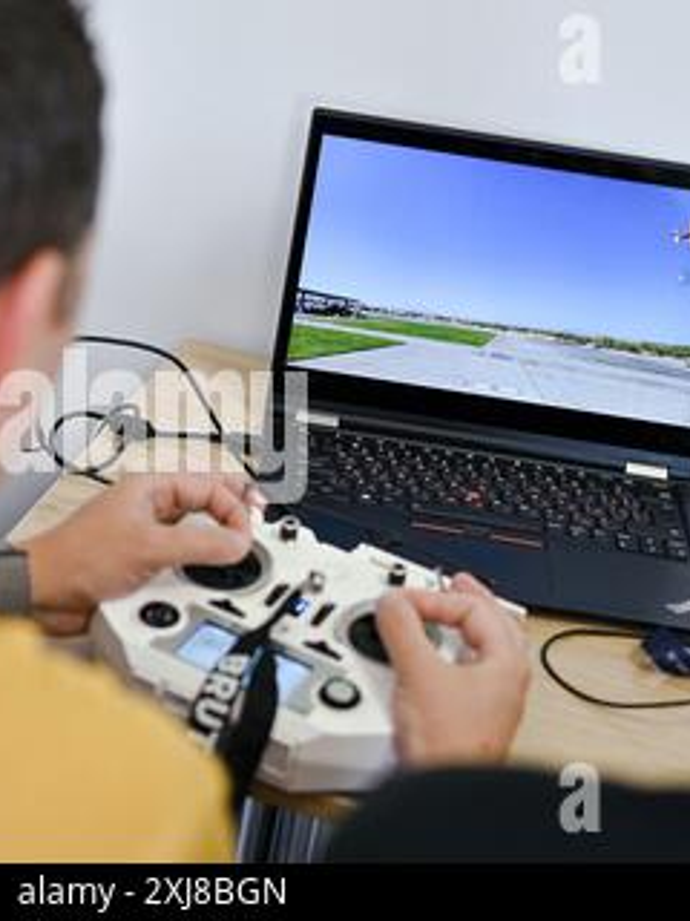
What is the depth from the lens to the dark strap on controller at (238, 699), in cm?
80.9
